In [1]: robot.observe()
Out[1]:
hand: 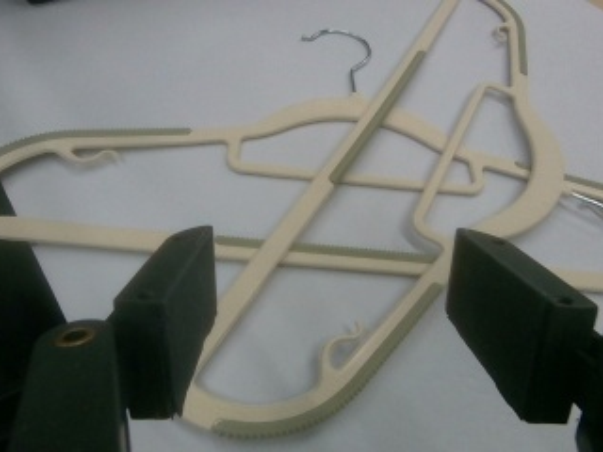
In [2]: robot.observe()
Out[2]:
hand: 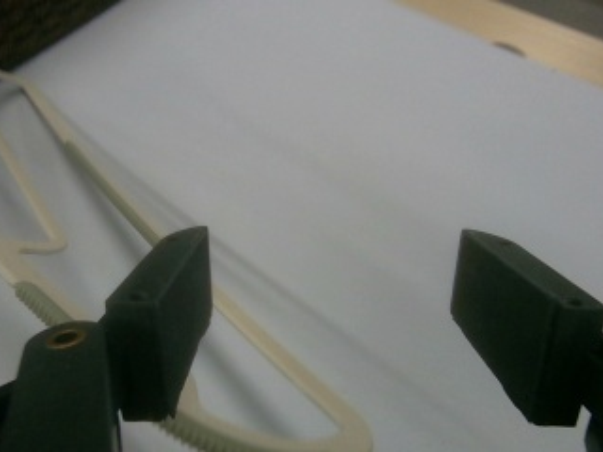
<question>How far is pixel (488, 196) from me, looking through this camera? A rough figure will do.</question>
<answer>Pixel (488, 196) sits about 292 mm away.</answer>
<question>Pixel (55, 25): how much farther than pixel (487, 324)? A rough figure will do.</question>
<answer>I'd say 295 mm.</answer>
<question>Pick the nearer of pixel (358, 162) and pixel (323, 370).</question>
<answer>Pixel (323, 370) sits closer.</answer>
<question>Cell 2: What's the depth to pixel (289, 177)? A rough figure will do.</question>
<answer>That's 304 mm.</answer>
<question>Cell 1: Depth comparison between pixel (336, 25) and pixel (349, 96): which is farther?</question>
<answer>That would be pixel (336, 25).</answer>
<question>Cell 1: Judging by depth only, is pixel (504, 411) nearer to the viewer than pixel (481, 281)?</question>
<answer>No</answer>
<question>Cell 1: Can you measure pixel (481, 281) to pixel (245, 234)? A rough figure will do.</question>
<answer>144 mm or so.</answer>
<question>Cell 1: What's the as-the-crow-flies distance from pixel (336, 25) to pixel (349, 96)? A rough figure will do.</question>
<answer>Around 85 mm.</answer>
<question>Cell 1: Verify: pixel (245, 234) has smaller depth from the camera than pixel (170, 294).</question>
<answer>No</answer>
